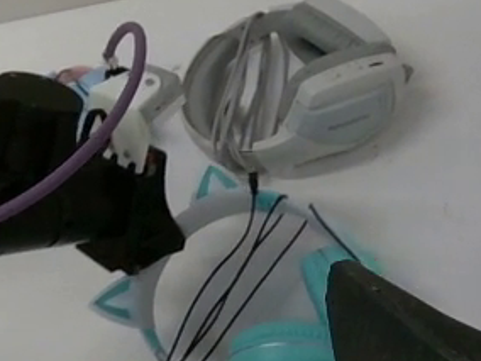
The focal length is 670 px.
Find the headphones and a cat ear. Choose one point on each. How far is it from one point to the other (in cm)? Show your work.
Headphones: at (307, 116), depth: about 58.1 cm
Cat ear: at (112, 304), depth: about 56.9 cm
Offset in the image plane: about 23.4 cm
Depth offset = 58.1 - 56.9 = 1.2 cm
Straight-line distance = sqrt(offset in the image plane^2 + depth offset^2) = sqrt(23.4^2 + 1.2^2) = 23.4 cm
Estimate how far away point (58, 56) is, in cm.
88.9
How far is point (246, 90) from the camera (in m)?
0.711
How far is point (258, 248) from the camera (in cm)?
61.3
